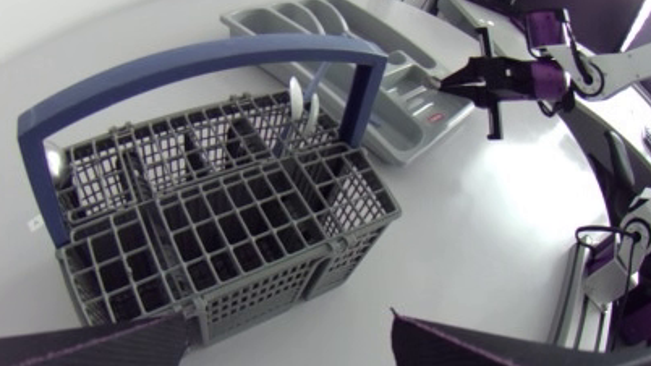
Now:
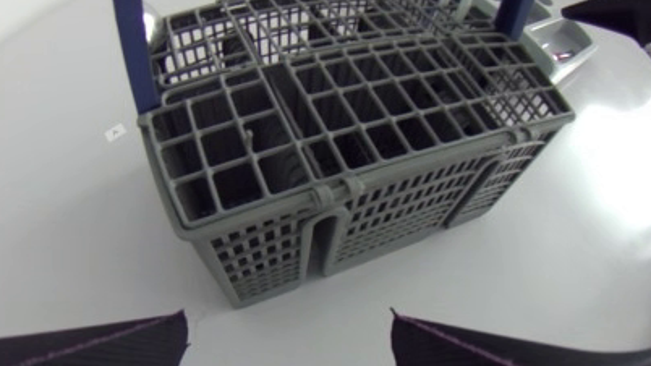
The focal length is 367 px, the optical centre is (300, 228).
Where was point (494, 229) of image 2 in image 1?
[354, 293]
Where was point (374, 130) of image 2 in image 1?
[216, 258]
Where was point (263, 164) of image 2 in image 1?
[142, 288]
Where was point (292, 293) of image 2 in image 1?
[185, 361]
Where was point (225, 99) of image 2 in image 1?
[114, 237]
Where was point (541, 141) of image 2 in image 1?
[373, 235]
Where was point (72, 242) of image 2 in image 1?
[9, 323]
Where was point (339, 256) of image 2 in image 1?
[212, 335]
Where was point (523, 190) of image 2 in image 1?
[384, 255]
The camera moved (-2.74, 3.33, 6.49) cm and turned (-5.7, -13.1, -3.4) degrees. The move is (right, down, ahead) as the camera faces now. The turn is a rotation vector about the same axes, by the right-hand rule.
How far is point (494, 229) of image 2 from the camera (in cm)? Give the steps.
Same point in image 1: (354, 293)
Lens distortion: too large to triangulate
Depth ≈ 26.1 cm
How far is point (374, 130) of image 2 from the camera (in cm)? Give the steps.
Same point in image 1: (216, 258)
Lens distortion: small
Without the rotation = (216, 258) rotated by (5.7, 13.1, 3.4) degrees = (301, 219)
Shift in y = 219 − 130 = 89 px
Pixels from centre = 219 − 228 = -9 px
Depth = (focal length × move down − pixels from centre × move ahead) ÷ shift = (367 × 3.33 − (-9) × 6.49) ÷ 89 = (1222.11 − (-58.41)) ÷ 89 = 1280.52 ÷ 89 = 14.4 cm
